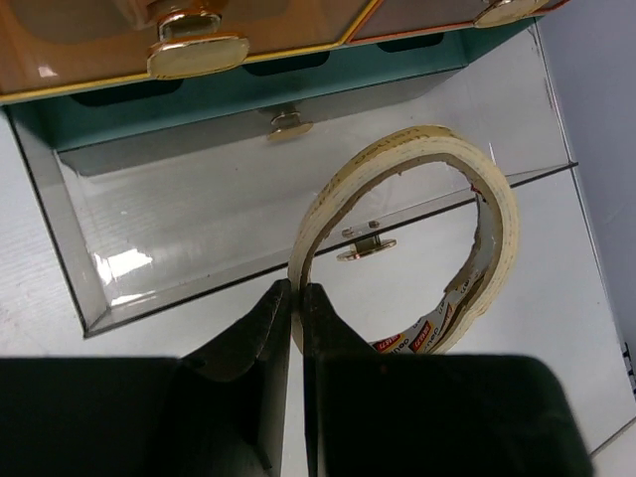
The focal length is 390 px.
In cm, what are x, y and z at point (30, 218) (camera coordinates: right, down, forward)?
(-21.9, -2.1, 29.6)

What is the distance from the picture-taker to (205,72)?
0.512 feet

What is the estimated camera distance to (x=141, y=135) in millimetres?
268

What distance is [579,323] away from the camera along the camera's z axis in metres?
0.499

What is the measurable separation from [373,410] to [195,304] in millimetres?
324

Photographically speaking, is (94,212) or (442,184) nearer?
(94,212)

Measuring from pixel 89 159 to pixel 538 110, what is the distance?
1.608 feet

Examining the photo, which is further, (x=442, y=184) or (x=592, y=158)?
(x=592, y=158)

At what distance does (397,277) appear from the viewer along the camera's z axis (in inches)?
15.92

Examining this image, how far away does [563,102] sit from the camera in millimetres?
515

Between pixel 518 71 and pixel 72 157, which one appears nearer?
pixel 72 157

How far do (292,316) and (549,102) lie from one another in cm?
50.0

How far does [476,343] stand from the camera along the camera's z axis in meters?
0.440

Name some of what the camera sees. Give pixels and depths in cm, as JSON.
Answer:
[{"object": "drawer", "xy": [199, 229], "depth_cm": 33.8}, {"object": "tape", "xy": [417, 238], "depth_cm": 41.3}]

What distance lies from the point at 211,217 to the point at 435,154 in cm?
25.5

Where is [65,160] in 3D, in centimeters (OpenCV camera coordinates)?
(-15.6, -5.3, 24.1)

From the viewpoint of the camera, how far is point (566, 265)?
0.490m

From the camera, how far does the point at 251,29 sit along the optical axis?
0.531 feet
